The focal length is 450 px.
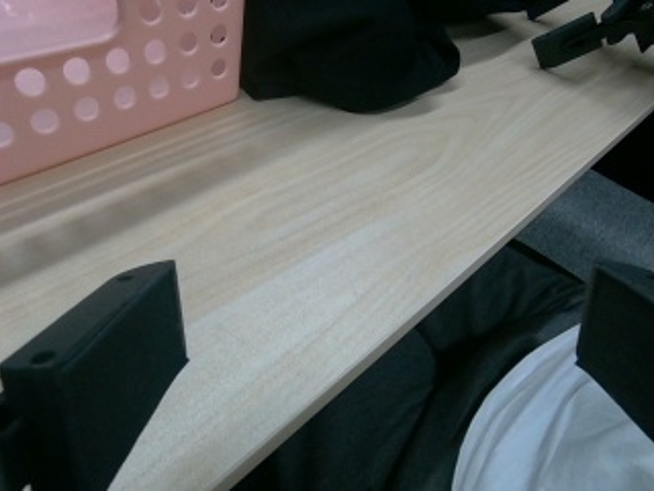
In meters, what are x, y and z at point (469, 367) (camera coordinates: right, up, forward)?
(0.098, -0.084, 0.302)

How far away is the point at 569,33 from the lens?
11.44 inches

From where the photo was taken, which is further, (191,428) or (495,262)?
(495,262)

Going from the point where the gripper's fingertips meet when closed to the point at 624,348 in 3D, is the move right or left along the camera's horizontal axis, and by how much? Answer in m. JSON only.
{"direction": "right", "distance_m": 0.041}

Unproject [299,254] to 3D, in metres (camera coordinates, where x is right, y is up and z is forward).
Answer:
(-0.010, -0.003, 0.169)

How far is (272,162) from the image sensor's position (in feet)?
0.660

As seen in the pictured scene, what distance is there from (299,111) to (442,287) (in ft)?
0.394

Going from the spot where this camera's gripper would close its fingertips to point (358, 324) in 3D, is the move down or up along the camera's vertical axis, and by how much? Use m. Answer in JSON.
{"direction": "down", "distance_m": 0.020}

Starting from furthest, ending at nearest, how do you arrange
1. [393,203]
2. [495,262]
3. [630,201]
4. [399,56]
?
[630,201] → [495,262] → [399,56] → [393,203]

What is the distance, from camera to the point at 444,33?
27.1 centimetres

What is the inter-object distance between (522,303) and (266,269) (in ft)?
0.878

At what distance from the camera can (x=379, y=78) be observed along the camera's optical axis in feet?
0.744

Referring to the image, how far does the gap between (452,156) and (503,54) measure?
148 mm

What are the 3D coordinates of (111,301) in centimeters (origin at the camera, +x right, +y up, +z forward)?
(-3.6, -0.9, 7.6)

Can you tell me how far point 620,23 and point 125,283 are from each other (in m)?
0.330

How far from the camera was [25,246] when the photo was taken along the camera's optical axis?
15.4 cm

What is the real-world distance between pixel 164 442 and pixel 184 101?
144 mm

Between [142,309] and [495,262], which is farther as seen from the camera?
[495,262]

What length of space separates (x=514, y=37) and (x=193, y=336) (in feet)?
1.106

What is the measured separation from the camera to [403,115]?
24.3 centimetres

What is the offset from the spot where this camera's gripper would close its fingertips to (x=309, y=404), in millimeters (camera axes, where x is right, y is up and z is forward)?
(-20, -40, 20)

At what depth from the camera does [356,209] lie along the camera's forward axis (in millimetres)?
190

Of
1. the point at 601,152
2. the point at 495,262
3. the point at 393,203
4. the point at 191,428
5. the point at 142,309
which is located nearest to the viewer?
the point at 142,309

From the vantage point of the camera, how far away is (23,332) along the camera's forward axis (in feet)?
0.443

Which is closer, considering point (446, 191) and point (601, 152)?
point (446, 191)

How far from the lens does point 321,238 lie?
176mm

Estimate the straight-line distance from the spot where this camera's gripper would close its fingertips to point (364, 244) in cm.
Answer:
6.5
